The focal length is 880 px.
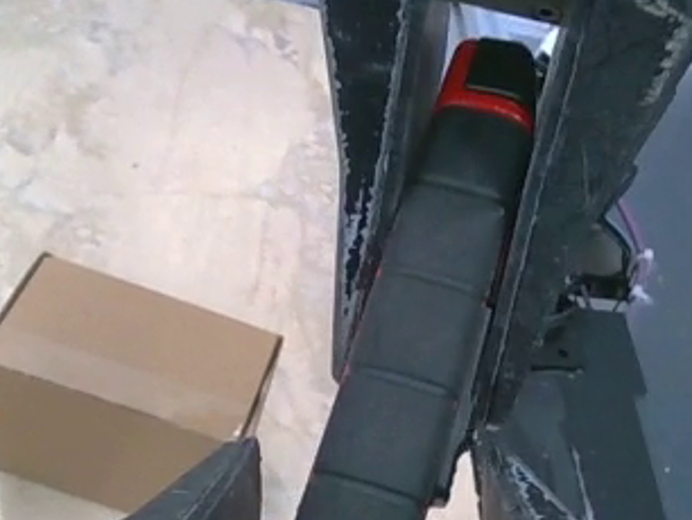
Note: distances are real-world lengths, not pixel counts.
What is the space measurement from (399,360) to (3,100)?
53.5 centimetres

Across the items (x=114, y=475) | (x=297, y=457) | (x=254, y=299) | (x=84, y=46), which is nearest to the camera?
(x=114, y=475)

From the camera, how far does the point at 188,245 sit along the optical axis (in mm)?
551

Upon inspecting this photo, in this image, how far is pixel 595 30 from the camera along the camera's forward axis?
11.6 centimetres

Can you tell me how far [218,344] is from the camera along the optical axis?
0.383 m

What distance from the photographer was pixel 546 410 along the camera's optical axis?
52.1cm

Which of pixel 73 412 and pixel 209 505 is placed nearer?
pixel 209 505

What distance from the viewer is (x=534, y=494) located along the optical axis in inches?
4.62

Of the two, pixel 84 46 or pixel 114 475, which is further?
pixel 84 46

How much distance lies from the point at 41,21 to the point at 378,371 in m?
0.601

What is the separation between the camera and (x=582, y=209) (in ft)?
0.417

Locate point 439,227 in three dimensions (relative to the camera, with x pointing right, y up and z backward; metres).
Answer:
(0.014, 0.005, -0.130)

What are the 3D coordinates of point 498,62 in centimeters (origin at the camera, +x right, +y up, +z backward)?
(2.7, 3.4, -15.4)

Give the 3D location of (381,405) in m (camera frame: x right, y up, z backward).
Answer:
(0.005, -0.020, -0.117)

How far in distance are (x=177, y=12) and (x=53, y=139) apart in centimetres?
16.8

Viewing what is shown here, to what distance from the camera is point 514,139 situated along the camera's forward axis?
0.461 feet

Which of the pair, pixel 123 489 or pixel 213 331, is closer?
pixel 213 331

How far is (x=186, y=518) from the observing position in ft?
0.356

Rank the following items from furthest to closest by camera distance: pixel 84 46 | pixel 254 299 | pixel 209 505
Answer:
pixel 84 46 > pixel 254 299 > pixel 209 505

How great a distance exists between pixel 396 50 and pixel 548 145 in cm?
2.5

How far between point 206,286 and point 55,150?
0.137 m

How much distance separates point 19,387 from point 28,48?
340mm

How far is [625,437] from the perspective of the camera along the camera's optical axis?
20.48 inches
